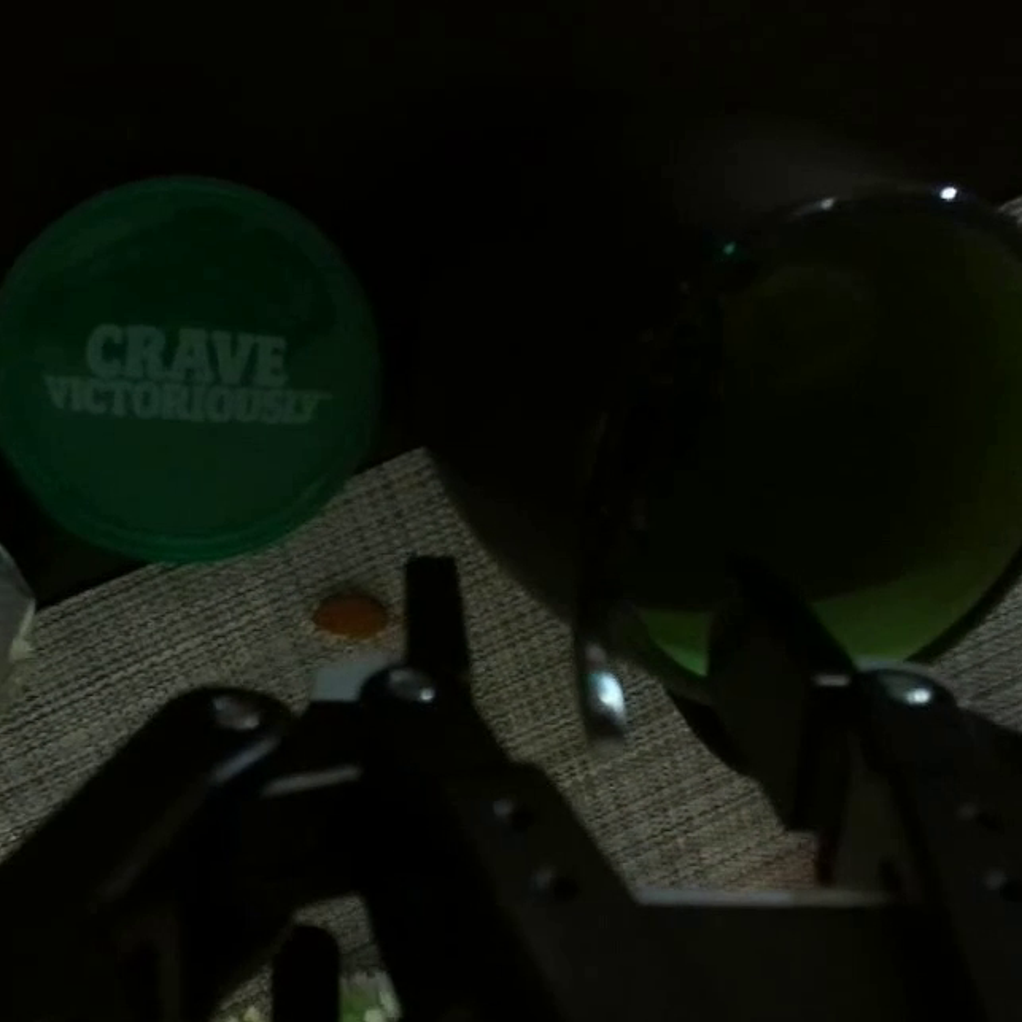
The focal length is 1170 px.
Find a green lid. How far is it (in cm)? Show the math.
Position in the image: (181, 331)
Endpoints: (21, 477), (342, 263)
Apparent span = sqrt((342 - 21)**2 + (477 - 263)**2) = 386 px
True span ~ 8.4 cm
Depth = focal length * true span / apparent span = 1170 * 8.4 / 386 = 25.5 cm
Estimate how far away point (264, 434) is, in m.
0.264
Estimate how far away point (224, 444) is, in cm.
26.3
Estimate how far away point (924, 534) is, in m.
0.210
